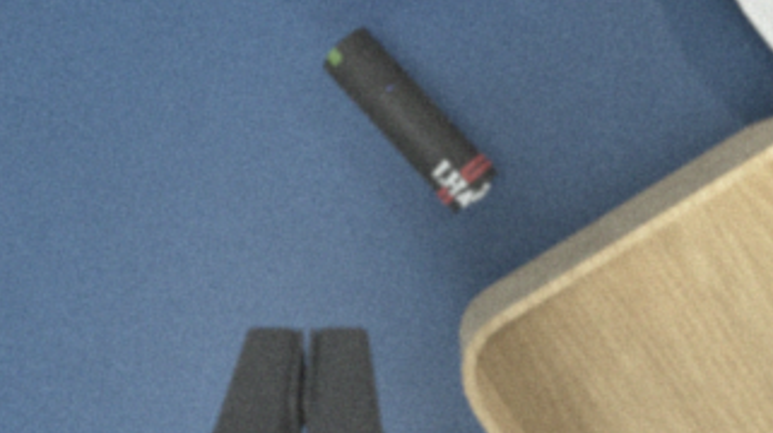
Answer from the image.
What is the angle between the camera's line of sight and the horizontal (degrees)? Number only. 85
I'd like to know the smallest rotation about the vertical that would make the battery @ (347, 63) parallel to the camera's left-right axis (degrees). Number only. 48
